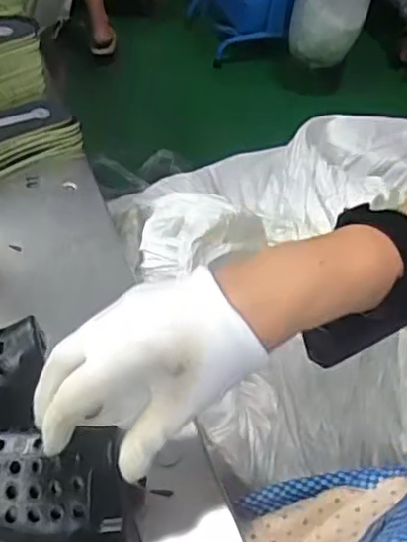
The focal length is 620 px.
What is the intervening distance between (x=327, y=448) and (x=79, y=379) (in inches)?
15.49

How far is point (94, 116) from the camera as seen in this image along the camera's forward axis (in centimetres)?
207.3

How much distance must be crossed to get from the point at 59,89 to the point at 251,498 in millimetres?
1719

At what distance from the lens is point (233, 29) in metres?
2.44

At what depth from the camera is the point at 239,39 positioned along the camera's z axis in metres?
2.24

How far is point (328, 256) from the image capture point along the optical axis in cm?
33.9

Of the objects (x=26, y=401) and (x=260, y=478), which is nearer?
(x=26, y=401)

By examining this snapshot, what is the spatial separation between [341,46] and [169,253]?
67.06 inches

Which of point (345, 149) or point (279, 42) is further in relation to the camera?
point (279, 42)

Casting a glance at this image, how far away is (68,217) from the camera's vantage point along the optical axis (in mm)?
592

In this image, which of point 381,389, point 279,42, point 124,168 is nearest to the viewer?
point 381,389

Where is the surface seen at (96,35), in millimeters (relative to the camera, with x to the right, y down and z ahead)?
(-365, -787, 2104)

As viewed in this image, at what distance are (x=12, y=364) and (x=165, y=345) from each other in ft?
0.39

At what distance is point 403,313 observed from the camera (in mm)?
375

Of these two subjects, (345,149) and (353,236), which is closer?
(353,236)

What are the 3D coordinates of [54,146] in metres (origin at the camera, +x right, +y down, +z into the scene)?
(-0.157, -0.130, 0.645)

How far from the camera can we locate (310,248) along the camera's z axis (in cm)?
34.8

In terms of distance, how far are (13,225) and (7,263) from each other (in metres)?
0.04

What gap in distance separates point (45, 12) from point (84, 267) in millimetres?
964

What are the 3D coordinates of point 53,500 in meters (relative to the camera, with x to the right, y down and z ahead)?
(-0.086, 0.133, 0.342)

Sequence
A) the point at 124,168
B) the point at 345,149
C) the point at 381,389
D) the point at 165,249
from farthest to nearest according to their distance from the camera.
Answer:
the point at 124,168 → the point at 345,149 → the point at 381,389 → the point at 165,249

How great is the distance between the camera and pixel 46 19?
1.33 metres

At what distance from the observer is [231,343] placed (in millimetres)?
318
